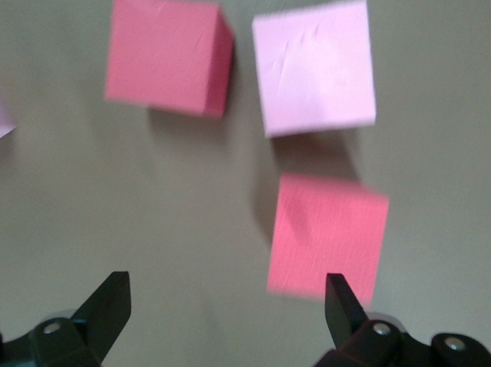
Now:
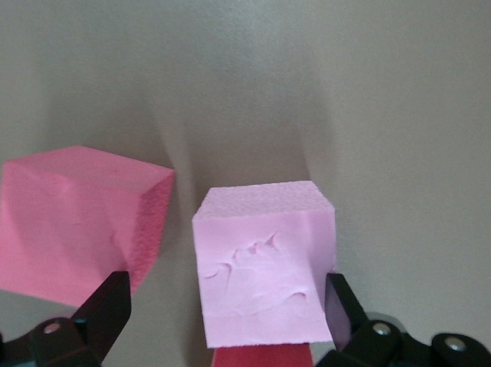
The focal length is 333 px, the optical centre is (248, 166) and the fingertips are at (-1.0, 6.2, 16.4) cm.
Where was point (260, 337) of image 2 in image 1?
[309, 119]
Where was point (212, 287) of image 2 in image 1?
[270, 77]
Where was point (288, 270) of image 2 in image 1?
[330, 57]
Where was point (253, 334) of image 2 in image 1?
[304, 117]
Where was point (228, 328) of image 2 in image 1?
[284, 113]
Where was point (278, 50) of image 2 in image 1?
out of view
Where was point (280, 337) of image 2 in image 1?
[327, 118]
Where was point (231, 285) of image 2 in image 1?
[285, 73]
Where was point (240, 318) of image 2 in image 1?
[293, 103]
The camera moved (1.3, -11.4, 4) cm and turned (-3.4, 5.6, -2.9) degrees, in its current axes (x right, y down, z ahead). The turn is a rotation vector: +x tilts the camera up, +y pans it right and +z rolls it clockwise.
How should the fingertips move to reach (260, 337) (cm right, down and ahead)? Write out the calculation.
Match in image 1: (309, 119)
Lens distortion: small
Corrected for the turn = (309, 119) rotated by (3.4, -5.6, 2.9) degrees = (279, 102)
Parallax in y = 102 - 337 = -235 px
Pixels from centre = 102 - 166 = -64 px
Depth = (focal length * move down - pixels from centre * move ahead) / parallax = (333 * (-11.4) - (-64) * 4) / (-235) = (-3796.2 - (-256)) / (-235) = -3540.2 / (-235) = 15.1 cm
Right of the camera = (x - centre x) * depth / focal length = (260 - 248) * 15.1 / 333 = 0.5 cm
Down from the camera = (y - centre y) * depth / focal length = (337 - 166) * 15.1 / 333 = 7.8 cm
From the fingertips = (right, down, depth) - fingertips = (0.5, 7.8, 15.1) - (-1.0, 6.2, 16.4) = (1.5, 1.6, -1.3) cm
Between the fingers? maybe
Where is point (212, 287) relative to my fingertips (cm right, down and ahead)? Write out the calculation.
Match in image 1: (270, 77)
Lens distortion: small
Corrected for the turn = (270, 77) rotated by (3.4, -5.6, 2.9) degrees = (243, 56)
Parallax in y = 56 - 287 = -231 px
Pixels from centre = 56 - 166 = -110 px
Depth = (focal length * move down - pixels from centre * move ahead) / parallax = (333 * (-11.4) - (-110) * 4) / (-231) = (-3796.2 - (-440)) / (-231) = -3356.2 / (-231) = 14.5 cm
Right of the camera = (x - centre x) * depth / focal length = (212 - 248) * 14.5 / 333 = -1.6 cm
Down from the camera = (y - centre y) * depth / focal length = (287 - 166) * 14.5 / 333 = 5.3 cm
From the fingertips = (right, down, depth) - fingertips = (-1.6, 5.3, 14.5) - (-1.0, 6.2, 16.4) = (-0.6, -0.9, -1.9) cm
Between the fingers? maybe
